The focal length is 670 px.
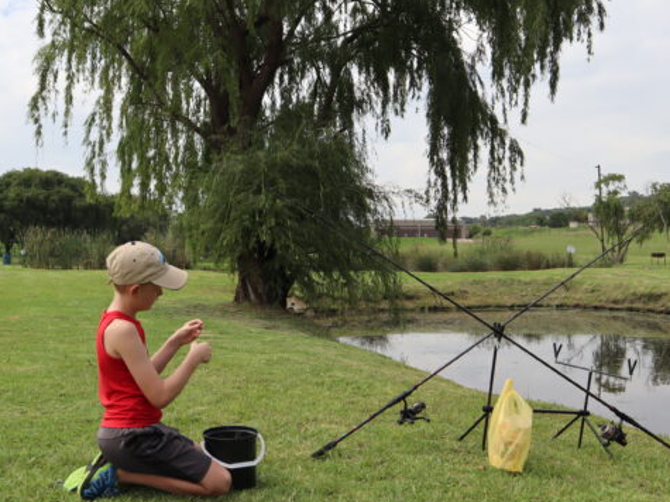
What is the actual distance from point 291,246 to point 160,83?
4.19m

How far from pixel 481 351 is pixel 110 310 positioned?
11.1 m

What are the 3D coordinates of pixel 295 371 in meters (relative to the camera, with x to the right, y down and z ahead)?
(-0.45, 1.36, 7.52)

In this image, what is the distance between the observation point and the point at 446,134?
47.3 feet

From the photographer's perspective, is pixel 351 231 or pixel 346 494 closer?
pixel 346 494

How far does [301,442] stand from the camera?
4830 mm

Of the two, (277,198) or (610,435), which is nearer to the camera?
(610,435)

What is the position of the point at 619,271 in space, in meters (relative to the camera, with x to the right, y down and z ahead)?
(11.27, 0.81, 26.89)

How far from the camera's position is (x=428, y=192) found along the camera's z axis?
14.6 metres

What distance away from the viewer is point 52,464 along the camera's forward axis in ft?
13.1

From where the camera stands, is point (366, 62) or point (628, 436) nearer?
point (628, 436)

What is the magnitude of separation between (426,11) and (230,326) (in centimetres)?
764

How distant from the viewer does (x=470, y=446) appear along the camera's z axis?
5.02m

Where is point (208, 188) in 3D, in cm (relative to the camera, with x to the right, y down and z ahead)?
(-244, -120, 1276)

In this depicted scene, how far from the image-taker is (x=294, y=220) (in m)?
12.3

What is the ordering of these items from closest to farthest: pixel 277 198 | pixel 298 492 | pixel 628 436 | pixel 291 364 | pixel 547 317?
pixel 298 492, pixel 628 436, pixel 291 364, pixel 277 198, pixel 547 317

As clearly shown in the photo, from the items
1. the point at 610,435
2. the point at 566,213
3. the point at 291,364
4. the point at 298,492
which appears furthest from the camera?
the point at 566,213

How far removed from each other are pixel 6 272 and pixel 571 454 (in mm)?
19978

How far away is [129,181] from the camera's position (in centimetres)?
1457

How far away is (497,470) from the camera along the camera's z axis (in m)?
4.43

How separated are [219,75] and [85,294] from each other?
6.14 m

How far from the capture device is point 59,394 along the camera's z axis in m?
5.85

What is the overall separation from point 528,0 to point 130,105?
8111mm
